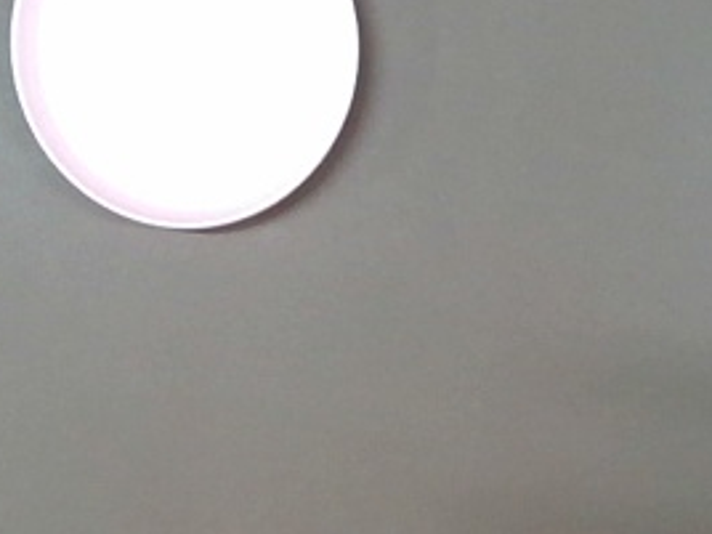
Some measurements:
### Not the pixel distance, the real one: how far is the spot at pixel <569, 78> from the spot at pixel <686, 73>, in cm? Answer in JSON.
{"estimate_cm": 6.7}

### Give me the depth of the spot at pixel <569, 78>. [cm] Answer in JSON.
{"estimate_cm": 62.0}

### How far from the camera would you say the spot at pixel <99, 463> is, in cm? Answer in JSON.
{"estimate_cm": 64.5}

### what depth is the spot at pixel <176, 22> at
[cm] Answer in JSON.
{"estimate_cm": 61.8}

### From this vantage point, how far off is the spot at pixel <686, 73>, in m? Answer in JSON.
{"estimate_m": 0.617}

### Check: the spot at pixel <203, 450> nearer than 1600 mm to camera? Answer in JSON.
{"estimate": true}

